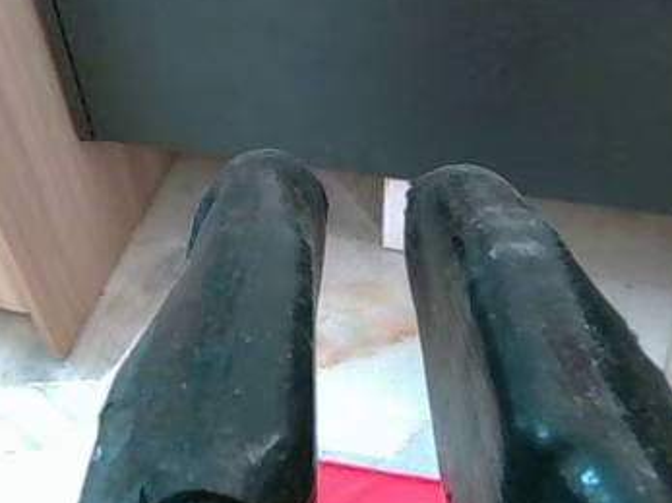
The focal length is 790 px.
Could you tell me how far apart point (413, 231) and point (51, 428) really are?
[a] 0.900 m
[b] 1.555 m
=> a
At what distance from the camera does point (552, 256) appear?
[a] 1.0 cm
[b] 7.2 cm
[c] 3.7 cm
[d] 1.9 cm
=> b
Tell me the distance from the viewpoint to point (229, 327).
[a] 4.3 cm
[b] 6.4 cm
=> b
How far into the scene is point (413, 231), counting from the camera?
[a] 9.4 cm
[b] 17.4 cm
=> a
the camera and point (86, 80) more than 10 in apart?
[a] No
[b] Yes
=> b
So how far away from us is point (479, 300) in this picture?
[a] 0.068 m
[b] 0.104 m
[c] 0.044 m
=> a
